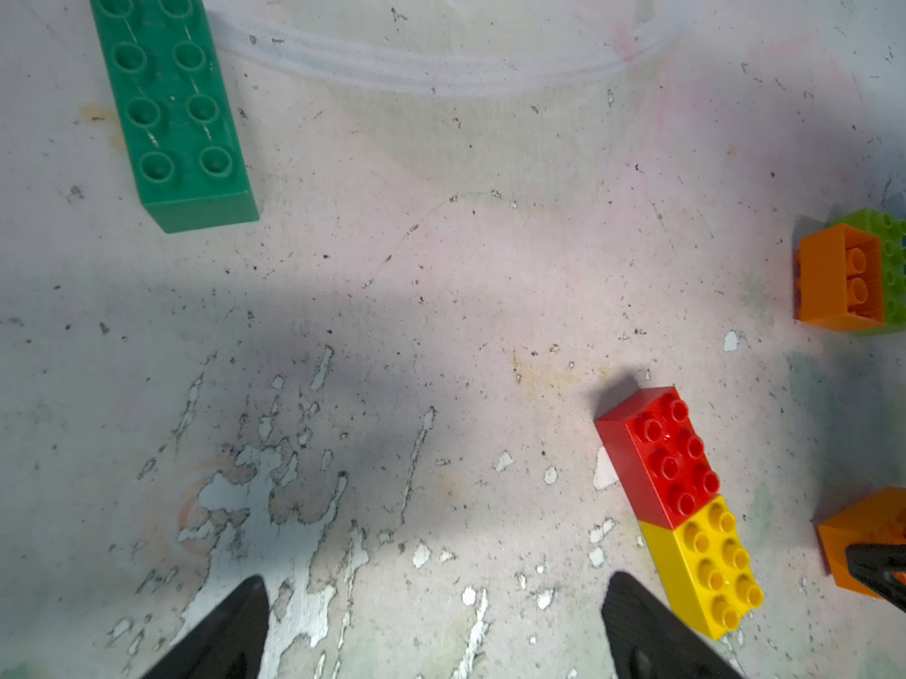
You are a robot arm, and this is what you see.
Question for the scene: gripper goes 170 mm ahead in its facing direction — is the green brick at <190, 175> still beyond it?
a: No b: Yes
a: No
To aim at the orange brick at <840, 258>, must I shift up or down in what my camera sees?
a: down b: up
b: up
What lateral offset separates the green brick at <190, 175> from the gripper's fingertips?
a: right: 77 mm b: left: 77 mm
b: left: 77 mm
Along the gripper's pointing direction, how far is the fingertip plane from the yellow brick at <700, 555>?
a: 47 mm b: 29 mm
a: 47 mm
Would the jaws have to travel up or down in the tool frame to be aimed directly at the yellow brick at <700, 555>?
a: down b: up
a: down
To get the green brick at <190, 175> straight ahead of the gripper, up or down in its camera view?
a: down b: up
b: up
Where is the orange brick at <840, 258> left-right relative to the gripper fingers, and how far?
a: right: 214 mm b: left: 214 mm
a: right: 214 mm
